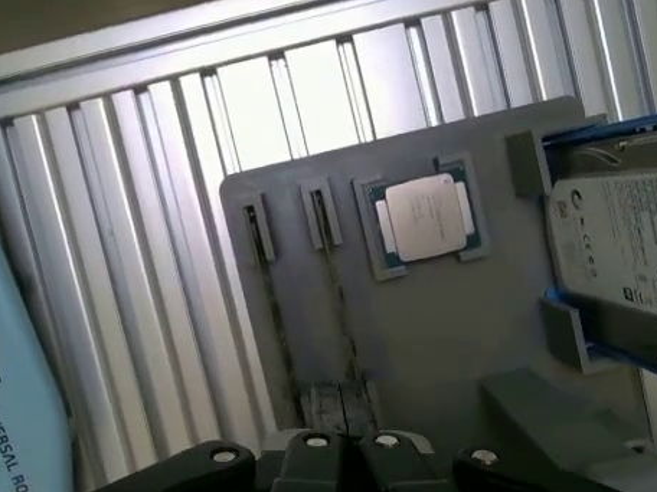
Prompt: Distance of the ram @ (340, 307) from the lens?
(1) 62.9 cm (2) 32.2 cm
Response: (2)

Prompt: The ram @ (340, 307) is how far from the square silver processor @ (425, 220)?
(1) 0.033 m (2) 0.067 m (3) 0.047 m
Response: (2)

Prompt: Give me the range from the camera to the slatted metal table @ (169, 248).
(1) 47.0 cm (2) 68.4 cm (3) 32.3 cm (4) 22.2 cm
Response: (3)

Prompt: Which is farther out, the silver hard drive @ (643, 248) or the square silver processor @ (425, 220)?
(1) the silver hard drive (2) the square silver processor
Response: (2)

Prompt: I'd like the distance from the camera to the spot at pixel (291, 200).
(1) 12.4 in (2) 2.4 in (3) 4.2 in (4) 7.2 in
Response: (1)

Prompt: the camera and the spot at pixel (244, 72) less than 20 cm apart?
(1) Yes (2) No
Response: (2)

